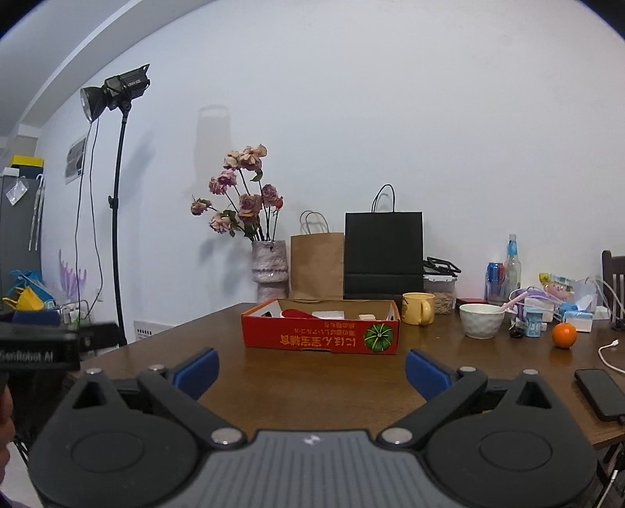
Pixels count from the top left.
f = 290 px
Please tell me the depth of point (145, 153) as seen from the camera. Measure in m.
1.29 m.
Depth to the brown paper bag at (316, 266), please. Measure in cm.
102 cm.
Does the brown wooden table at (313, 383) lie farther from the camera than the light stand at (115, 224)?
No.
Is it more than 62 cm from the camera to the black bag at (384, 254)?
Yes.
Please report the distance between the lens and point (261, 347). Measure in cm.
61 cm.
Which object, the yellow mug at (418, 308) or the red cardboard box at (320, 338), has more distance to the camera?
The yellow mug.
